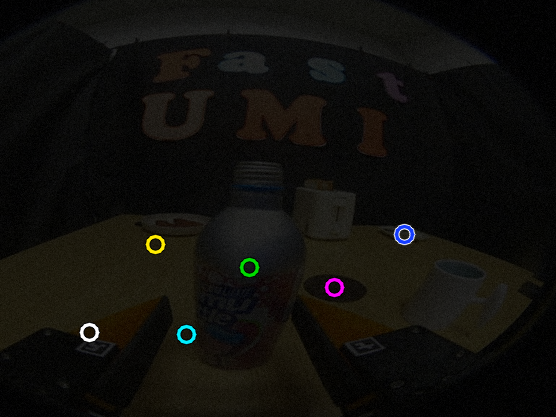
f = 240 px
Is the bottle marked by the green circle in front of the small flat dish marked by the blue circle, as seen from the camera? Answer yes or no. Yes
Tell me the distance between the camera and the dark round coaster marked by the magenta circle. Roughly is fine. 32 cm
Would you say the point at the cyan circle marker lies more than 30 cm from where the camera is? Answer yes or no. No
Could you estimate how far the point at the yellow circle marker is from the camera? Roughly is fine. 43 cm
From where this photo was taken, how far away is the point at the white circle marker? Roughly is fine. 7 cm
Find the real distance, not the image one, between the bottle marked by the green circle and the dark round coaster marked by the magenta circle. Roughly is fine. 24 cm
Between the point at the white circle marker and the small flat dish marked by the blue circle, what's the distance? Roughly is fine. 74 cm
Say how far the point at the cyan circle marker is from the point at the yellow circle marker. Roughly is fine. 31 cm
